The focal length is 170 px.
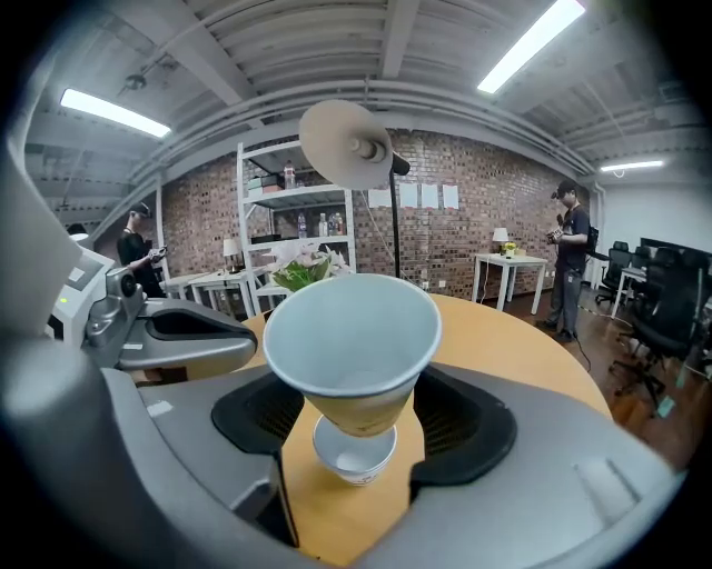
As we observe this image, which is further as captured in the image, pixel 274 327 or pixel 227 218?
pixel 227 218

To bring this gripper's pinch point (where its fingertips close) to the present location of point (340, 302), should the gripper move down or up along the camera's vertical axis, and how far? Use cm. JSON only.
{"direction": "up", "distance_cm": 4.0}

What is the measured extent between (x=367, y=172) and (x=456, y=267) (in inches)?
82.45

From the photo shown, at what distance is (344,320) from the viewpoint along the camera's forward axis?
0.100 metres

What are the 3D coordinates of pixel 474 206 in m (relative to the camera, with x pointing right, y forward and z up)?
(1.458, 1.778, 0.942)

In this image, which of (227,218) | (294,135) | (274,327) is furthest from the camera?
(227,218)

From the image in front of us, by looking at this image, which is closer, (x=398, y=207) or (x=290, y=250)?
(x=290, y=250)

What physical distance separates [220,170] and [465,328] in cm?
290.6

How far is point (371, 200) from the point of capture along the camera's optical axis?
177.5 centimetres

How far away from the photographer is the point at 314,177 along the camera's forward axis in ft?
5.562

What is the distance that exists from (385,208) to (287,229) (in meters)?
1.156

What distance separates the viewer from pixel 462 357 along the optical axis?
315mm

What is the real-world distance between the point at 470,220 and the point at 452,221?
26.5cm

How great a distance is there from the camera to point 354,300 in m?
0.097

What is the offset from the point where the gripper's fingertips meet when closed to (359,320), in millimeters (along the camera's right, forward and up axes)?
(7, -7, 28)

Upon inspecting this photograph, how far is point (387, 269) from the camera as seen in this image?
1.978 metres

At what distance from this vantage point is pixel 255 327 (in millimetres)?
495

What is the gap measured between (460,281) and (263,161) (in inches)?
103.19

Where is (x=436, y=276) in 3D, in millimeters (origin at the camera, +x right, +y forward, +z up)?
(970, 1993, 51)

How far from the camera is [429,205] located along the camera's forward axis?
5.849ft

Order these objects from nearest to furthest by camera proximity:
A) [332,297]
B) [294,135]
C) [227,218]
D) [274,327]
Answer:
[274,327] → [332,297] → [294,135] → [227,218]

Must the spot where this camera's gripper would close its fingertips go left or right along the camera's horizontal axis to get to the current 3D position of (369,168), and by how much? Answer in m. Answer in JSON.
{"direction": "right", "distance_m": 0.026}

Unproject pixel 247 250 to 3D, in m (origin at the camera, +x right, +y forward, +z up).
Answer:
(-0.964, 1.275, 0.256)

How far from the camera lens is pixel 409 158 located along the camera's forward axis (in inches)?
64.87

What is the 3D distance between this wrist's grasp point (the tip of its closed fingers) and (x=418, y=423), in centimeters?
20.0

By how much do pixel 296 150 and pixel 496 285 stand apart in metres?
2.907
